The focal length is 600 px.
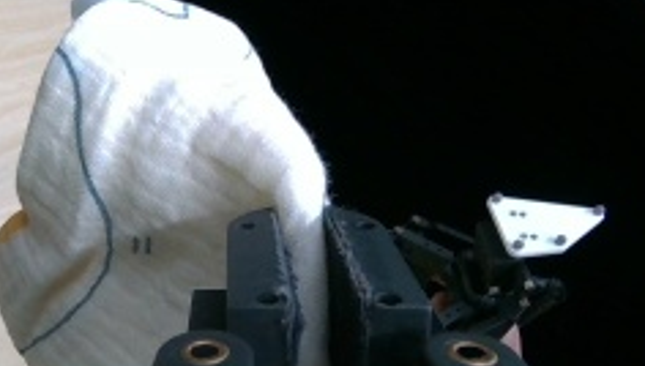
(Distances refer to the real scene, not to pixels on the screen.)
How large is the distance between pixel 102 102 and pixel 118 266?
36 millimetres

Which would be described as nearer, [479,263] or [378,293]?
[378,293]

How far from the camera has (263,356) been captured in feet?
0.258

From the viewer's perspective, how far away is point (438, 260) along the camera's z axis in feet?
1.484

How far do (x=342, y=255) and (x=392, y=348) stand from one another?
18 millimetres

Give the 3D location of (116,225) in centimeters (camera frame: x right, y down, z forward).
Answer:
(-4.5, 0.9, 12.4)

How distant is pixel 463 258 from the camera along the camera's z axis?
44.9 centimetres

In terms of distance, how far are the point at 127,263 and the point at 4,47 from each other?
0.358 meters

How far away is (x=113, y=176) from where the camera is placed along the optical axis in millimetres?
121

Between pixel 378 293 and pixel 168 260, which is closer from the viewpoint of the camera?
pixel 378 293

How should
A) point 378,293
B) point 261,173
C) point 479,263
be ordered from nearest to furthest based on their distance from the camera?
point 378,293 < point 261,173 < point 479,263

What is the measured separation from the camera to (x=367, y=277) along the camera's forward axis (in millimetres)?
84

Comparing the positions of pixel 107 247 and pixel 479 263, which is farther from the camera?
pixel 479 263

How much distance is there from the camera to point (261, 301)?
0.081 metres

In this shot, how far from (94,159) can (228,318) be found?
0.060 meters

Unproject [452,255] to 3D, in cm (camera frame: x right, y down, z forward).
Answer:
(9.5, 5.5, 45.4)

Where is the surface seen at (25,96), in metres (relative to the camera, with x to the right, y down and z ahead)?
(-0.207, -0.061, 0.396)

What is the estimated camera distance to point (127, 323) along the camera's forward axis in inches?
5.08

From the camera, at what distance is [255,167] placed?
11.5cm

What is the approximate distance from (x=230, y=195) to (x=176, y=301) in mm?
27

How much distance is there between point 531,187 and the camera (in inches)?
50.06

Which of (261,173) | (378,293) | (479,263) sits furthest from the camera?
(479,263)

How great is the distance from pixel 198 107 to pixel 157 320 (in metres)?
0.048
